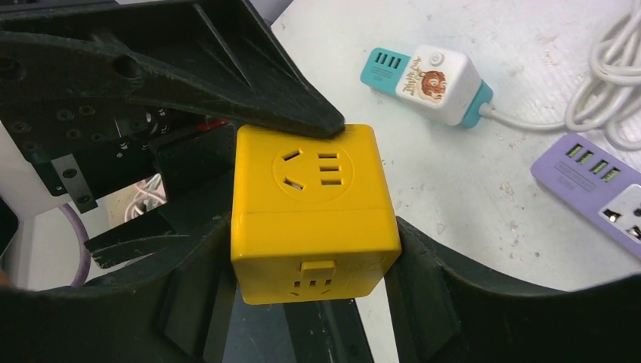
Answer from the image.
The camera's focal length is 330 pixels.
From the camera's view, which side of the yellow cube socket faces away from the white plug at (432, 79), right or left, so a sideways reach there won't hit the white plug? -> Left
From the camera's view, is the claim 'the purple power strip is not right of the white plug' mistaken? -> Yes
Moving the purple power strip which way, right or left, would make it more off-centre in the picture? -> Right
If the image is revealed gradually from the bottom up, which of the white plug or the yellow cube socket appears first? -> The yellow cube socket
